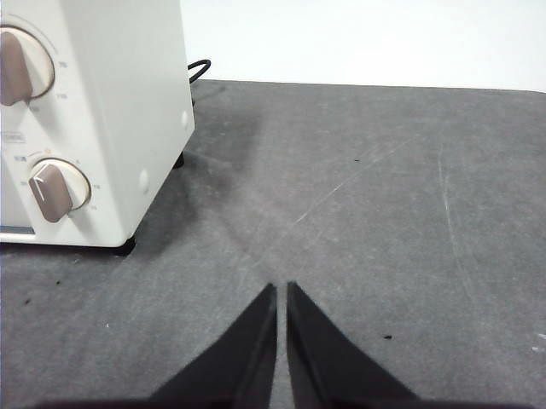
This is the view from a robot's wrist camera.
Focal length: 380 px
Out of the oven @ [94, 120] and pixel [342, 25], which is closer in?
the oven @ [94, 120]
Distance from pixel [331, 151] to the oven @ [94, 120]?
11.5 in
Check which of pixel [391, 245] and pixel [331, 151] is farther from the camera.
pixel [331, 151]
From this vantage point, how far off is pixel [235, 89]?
25.3 in
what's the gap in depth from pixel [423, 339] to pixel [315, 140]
9.5 in
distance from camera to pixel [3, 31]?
7.5 in
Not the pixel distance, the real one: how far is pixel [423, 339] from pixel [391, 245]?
3.6 in
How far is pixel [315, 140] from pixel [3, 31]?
13.6 in
